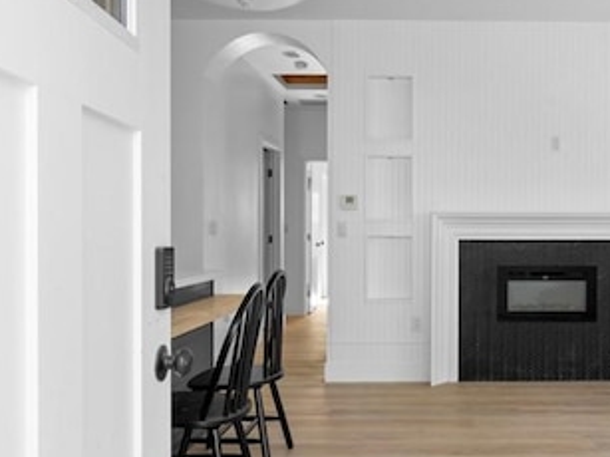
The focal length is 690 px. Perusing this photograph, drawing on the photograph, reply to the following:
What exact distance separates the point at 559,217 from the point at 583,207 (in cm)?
25

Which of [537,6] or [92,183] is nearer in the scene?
[92,183]

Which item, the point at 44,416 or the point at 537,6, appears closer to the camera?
the point at 44,416

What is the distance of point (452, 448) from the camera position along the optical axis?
3.30m

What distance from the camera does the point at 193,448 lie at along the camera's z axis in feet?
11.8

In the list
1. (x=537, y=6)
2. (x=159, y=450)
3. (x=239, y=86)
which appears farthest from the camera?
(x=239, y=86)

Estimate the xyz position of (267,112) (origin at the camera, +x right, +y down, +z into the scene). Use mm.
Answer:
(-379, -1293, 7881)

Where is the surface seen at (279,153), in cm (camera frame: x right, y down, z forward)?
(-27, -91, 859)

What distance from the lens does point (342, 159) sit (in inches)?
199

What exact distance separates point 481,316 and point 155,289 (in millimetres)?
3891

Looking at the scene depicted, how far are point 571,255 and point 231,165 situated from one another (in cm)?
310

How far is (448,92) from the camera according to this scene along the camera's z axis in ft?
16.3

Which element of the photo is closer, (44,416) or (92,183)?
(44,416)

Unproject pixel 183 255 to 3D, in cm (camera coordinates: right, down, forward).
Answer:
(-89, 21, 551)

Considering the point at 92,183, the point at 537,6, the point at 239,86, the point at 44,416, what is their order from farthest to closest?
the point at 239,86 > the point at 537,6 > the point at 92,183 > the point at 44,416

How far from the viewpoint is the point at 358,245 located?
5.08m

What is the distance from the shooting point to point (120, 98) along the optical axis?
3.77ft

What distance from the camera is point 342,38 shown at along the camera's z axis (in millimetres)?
5049

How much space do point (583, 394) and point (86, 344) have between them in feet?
13.1

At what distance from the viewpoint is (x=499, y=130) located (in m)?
4.91

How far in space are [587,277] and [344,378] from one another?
1.92m

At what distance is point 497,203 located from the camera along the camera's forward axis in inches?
194

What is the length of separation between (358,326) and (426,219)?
929 millimetres
